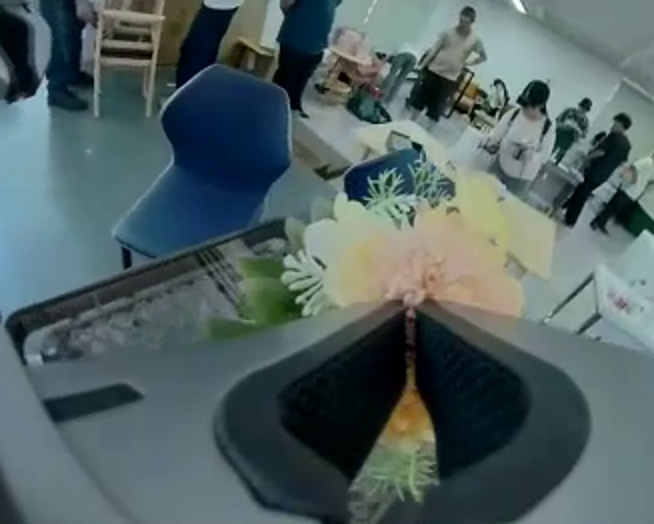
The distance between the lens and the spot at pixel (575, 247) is 3.04m.
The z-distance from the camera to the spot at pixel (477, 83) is 4.14m.
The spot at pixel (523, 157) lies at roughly 1.58m from the camera.
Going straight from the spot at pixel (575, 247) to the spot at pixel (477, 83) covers 3.30m.
